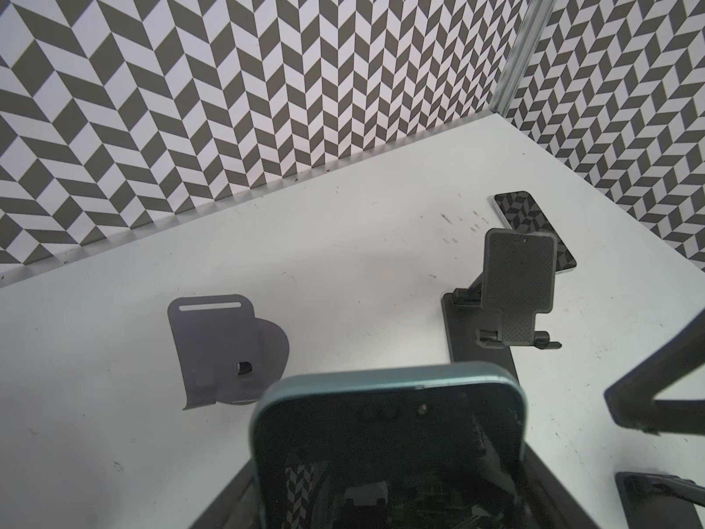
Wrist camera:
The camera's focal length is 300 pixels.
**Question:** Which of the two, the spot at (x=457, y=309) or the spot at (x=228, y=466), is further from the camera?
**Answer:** The spot at (x=457, y=309)

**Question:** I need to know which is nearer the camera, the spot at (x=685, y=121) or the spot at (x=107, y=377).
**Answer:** The spot at (x=107, y=377)

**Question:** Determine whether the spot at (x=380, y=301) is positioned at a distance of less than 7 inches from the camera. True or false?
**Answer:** False

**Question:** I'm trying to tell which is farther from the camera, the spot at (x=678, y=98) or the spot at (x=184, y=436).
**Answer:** The spot at (x=678, y=98)

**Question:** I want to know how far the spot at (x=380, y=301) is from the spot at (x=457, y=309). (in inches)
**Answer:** 3.7 inches

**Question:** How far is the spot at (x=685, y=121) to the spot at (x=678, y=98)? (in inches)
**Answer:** 1.3 inches

